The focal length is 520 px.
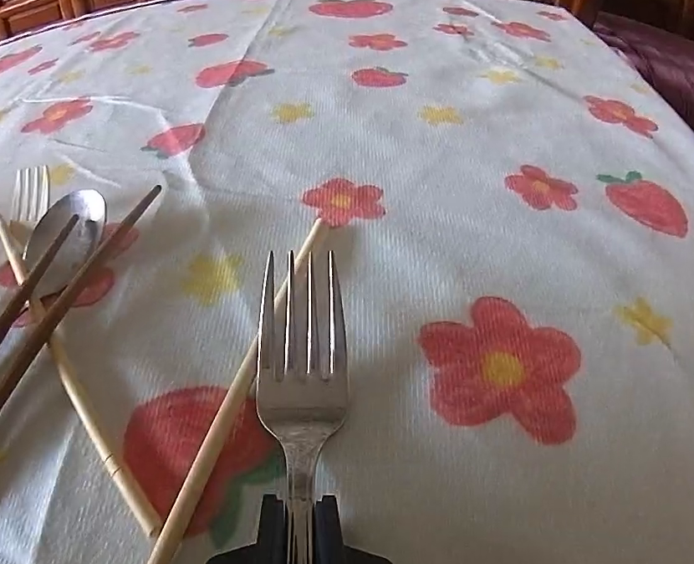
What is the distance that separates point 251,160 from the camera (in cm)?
24.5

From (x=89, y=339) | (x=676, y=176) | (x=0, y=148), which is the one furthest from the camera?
(x=0, y=148)

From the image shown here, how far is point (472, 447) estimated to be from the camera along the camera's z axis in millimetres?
138

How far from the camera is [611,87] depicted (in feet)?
1.115

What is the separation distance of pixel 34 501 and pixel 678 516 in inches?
7.72

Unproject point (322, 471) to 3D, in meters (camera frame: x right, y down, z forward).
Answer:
(-0.006, 0.051, 0.133)

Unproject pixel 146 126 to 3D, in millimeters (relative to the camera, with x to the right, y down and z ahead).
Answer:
(-115, -97, 282)

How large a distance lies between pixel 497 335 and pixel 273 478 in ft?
0.285

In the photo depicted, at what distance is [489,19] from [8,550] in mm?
525

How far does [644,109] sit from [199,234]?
32.0 cm

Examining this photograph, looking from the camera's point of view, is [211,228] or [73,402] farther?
[211,228]

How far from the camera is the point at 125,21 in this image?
494mm

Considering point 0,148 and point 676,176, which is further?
point 0,148

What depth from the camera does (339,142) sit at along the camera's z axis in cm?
25.5

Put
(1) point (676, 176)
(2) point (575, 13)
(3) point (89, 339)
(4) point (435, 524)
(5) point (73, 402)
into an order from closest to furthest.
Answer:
(4) point (435, 524)
(5) point (73, 402)
(3) point (89, 339)
(1) point (676, 176)
(2) point (575, 13)

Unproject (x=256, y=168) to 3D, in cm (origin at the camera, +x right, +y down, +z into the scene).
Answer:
(-4.2, -5.5, 23.9)

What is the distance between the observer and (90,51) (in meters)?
0.425

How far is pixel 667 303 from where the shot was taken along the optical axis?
7.13 inches

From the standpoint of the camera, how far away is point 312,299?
172mm

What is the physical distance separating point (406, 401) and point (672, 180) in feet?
0.720

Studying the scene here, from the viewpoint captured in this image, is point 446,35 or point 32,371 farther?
point 446,35

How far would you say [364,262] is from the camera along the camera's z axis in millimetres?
191

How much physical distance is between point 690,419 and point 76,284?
0.231m
